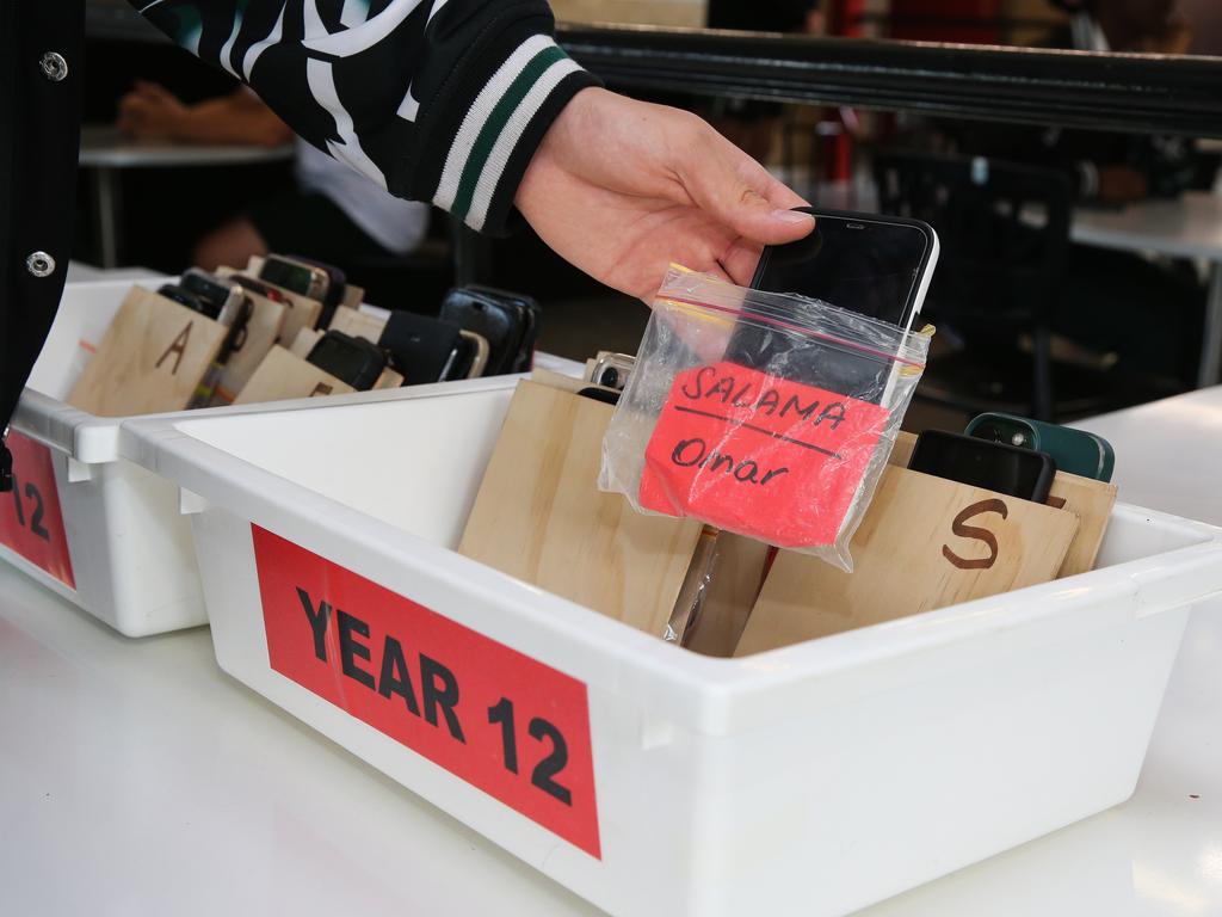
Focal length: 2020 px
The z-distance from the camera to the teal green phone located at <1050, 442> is 37.1 inches.
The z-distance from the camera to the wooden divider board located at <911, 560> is 35.6 inches.
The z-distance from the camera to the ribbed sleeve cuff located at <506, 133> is 39.5 inches.
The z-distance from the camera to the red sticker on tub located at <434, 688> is 33.2 inches.
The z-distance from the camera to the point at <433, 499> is 42.9 inches.
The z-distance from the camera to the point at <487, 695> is 32.1 inches.
